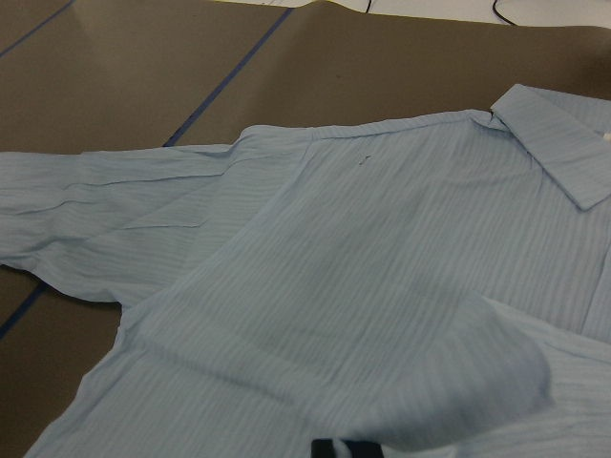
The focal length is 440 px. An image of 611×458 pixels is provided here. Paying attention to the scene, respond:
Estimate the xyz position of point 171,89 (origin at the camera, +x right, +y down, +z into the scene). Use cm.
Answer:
(-15.3, -15.6, 49.8)

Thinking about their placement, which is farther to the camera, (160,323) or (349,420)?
(160,323)

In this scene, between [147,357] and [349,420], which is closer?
[349,420]

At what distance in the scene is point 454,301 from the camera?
283 mm

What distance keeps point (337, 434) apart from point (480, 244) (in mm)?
157

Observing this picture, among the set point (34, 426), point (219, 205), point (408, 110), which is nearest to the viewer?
point (34, 426)

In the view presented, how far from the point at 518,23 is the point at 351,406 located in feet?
1.922

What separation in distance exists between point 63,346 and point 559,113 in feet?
1.391

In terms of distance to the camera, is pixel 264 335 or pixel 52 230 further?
pixel 52 230

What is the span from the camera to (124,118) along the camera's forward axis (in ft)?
1.576

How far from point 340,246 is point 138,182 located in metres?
0.208

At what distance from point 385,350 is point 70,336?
0.749 ft

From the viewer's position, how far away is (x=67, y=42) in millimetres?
622

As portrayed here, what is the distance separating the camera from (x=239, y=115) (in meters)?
0.443

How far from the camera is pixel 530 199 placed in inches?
12.50

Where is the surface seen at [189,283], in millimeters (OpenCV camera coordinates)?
(-88, 42, 330)

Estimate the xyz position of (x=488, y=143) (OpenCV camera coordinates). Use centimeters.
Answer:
(14.7, -6.8, 35.6)

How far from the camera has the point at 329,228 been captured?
33.6 centimetres

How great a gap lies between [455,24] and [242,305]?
37.1 cm

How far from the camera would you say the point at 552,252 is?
0.952ft

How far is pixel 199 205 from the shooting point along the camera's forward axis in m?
0.378

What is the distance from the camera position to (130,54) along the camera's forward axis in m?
0.563

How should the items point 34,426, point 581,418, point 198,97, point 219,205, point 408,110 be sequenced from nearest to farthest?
point 581,418 < point 34,426 < point 219,205 < point 408,110 < point 198,97
